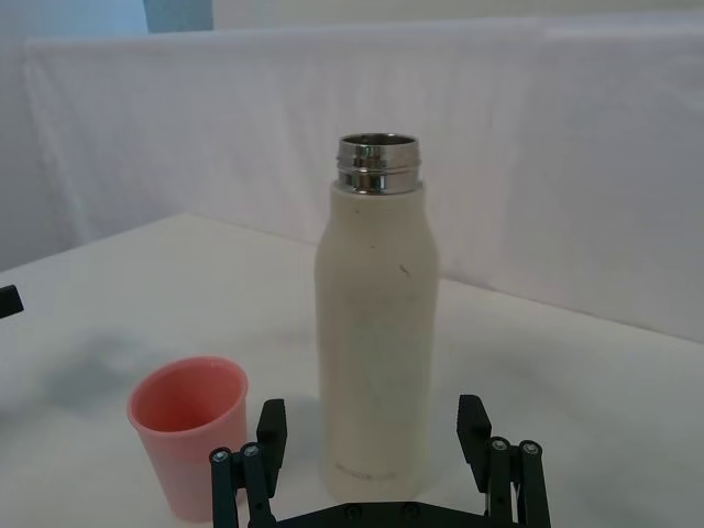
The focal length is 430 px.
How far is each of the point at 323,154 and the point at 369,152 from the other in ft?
1.355

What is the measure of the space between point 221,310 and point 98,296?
181mm

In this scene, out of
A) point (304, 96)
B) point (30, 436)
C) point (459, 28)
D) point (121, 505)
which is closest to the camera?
point (121, 505)

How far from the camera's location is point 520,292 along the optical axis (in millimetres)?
514

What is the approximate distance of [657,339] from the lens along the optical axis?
1.429 ft

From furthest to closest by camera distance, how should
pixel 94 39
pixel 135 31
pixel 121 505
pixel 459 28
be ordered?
pixel 135 31
pixel 94 39
pixel 459 28
pixel 121 505

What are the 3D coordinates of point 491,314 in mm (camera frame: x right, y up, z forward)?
(153, -48, 487)

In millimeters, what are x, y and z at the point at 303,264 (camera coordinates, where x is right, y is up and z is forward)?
(-74, 9, 626)

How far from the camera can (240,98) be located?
0.620 meters

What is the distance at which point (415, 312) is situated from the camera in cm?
20.9

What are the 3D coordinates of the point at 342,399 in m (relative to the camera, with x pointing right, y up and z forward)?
(-0.007, -0.071, 0.237)

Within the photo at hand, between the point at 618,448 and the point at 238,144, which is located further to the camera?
the point at 238,144

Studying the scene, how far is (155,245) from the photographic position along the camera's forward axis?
704mm

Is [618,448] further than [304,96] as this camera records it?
No

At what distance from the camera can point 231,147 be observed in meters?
0.673

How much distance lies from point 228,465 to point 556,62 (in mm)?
428

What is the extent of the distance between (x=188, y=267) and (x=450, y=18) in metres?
0.472

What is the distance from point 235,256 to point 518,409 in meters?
0.459

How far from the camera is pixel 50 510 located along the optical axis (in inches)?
10.98

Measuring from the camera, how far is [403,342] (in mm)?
214

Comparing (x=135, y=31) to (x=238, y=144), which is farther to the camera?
(x=135, y=31)

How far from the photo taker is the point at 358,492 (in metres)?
0.264

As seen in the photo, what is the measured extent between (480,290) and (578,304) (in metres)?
0.110
